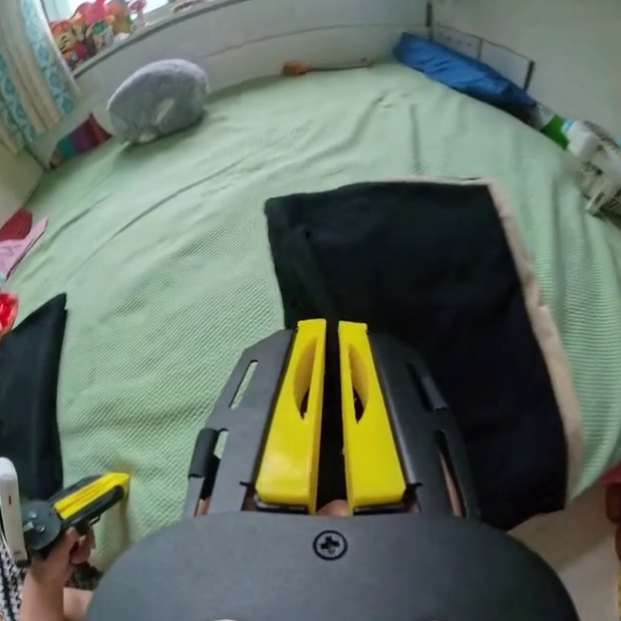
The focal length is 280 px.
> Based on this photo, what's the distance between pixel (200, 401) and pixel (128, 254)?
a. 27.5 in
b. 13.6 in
b
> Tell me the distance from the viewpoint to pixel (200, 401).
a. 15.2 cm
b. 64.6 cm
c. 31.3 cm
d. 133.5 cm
c
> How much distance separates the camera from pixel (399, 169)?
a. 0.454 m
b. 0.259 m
a
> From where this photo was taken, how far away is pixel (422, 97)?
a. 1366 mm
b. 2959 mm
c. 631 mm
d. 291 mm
c
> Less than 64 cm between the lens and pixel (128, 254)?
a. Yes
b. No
a
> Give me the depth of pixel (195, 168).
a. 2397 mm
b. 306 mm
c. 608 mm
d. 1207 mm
c
